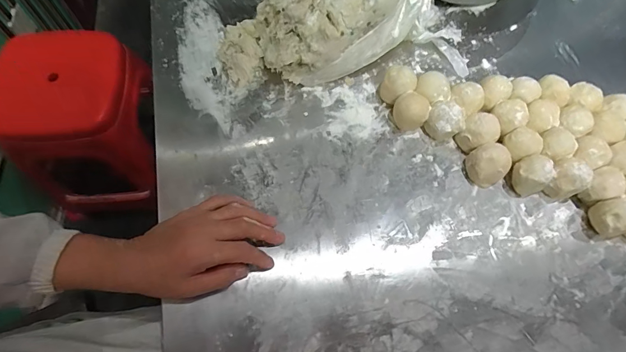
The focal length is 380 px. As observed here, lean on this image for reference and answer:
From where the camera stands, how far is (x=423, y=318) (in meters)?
0.41

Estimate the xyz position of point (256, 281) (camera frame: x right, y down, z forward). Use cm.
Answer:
(-6.2, 11.6, 41.3)

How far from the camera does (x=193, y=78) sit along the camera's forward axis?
0.51 metres

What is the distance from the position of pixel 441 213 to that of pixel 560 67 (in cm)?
30.1

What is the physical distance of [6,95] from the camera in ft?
2.98

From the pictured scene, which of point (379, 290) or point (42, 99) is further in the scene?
point (42, 99)

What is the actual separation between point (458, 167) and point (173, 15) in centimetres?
44.6

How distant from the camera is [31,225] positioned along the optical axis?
370 millimetres

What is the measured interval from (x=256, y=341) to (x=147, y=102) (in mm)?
1093

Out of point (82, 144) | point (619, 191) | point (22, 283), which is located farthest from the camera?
point (82, 144)

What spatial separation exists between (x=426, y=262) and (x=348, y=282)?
9.1 centimetres

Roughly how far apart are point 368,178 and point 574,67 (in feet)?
1.17

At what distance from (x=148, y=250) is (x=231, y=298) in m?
0.10

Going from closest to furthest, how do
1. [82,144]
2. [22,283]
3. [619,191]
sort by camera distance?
[22,283]
[619,191]
[82,144]

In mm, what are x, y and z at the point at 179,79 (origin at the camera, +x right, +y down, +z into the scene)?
(-180, -130, 509)

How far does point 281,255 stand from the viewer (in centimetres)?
42.2

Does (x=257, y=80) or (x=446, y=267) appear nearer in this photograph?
(x=446, y=267)

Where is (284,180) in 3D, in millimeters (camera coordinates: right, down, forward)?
(-34, 5, 455)

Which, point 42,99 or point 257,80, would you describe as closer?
point 257,80

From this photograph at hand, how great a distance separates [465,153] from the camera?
478mm

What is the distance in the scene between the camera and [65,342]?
1.377 feet

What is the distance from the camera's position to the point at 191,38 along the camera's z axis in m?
0.54

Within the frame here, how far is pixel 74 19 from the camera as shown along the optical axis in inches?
50.87
